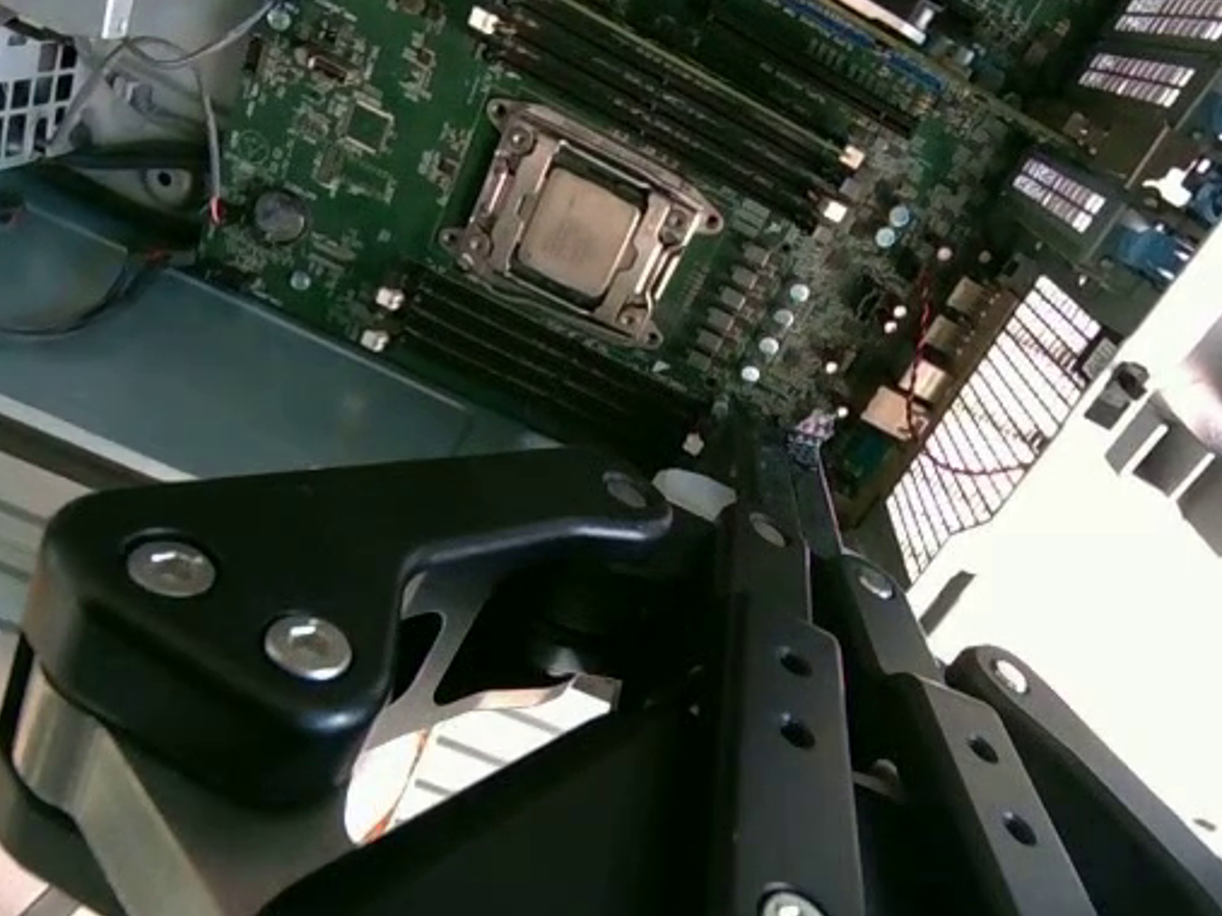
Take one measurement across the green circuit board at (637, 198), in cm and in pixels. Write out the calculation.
Physical size ≈ 31.5 cm
Endpoints: (227, 198), (991, 198)
Size in the image = 991 - 227 = 764 px
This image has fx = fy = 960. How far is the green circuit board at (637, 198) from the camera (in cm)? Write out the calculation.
Distance = focal length · physical size / size in the image = 960 · 31.5 / 764 = 39.6 cm
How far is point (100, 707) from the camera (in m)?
0.072
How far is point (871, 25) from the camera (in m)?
0.296
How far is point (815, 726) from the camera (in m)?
0.085
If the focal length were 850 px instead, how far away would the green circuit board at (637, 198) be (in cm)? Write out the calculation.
Distance = focal length · physical size / size in the image = 850 · 31.5 / 764 = 35.0 cm
